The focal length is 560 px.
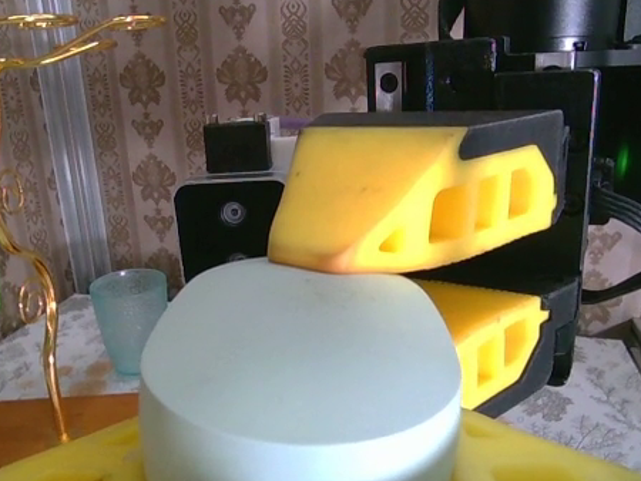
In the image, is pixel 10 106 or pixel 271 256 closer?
pixel 271 256

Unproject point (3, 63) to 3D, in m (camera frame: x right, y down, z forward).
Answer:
(-0.212, -0.119, 0.356)

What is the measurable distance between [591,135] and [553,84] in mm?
15

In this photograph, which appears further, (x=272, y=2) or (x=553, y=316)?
(x=272, y=2)

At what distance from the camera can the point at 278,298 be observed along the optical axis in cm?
8.1

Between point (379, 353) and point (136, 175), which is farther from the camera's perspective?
point (136, 175)

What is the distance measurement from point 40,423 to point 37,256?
160mm

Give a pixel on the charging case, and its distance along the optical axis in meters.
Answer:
(301, 389), 0.062 meters

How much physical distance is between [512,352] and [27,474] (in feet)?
0.332

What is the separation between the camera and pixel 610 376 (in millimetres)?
555

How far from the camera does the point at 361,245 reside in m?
0.090

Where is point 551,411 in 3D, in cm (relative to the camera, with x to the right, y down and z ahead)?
(20.6, 15.3, 50.5)

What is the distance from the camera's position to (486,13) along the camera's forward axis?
0.680 ft

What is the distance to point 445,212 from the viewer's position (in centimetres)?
10.7

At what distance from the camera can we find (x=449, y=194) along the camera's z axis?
10.5cm

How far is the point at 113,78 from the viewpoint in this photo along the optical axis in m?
0.732

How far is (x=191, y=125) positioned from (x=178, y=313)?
2.251 feet

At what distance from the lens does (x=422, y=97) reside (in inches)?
6.25
